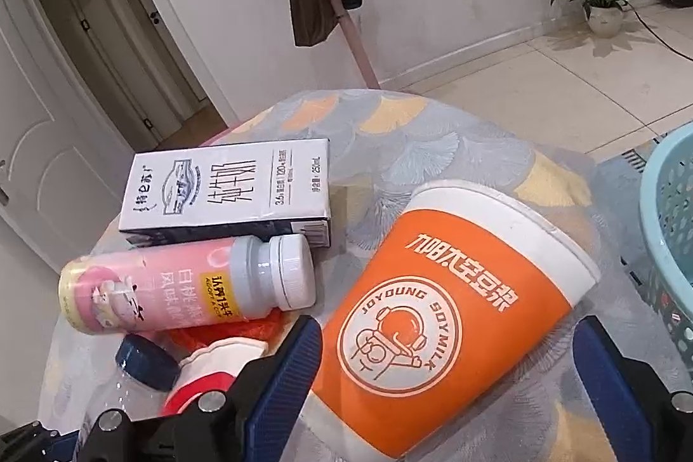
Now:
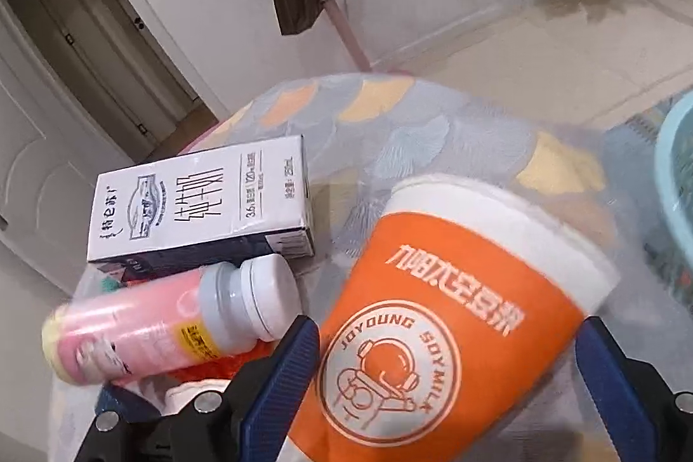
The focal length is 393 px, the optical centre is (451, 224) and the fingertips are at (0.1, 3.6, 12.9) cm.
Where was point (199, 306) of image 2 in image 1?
[229, 264]
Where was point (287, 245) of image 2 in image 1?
[309, 232]
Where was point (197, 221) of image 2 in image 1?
[229, 204]
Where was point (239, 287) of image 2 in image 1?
[267, 257]
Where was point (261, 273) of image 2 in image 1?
[289, 248]
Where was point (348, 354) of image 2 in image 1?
[368, 318]
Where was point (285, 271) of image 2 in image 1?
[308, 253]
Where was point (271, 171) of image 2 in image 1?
[300, 167]
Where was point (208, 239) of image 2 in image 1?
[238, 220]
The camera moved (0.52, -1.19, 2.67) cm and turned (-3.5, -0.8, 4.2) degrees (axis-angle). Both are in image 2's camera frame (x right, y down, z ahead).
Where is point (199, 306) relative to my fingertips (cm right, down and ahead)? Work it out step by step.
Match in image 1: (229, 264)
Lens distortion: too large to triangulate
Depth ≈ 14.0 cm
Right of the camera ≈ -10.8 cm
Down from the camera ≈ 3.5 cm
From the fingertips = (right, down, depth) − fingertips = (-10.8, 3.5, 14.0) − (0.1, 3.6, 12.9) = (-10.9, -0.1, 1.1) cm
Would the fingertips close on that exact spot? no
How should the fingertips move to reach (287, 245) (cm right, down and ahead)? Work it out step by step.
Match in image 1: (309, 232)
Lens distortion: too large to triangulate
Depth ≈ 18.0 cm
Right of the camera ≈ -8.0 cm
Down from the camera ≈ 1.0 cm
From the fingertips = (right, down, depth) − fingertips = (-8.0, 1.0, 18.0) − (0.1, 3.6, 12.9) = (-8.1, -2.6, 5.1) cm
Would the fingertips close on that exact spot? no
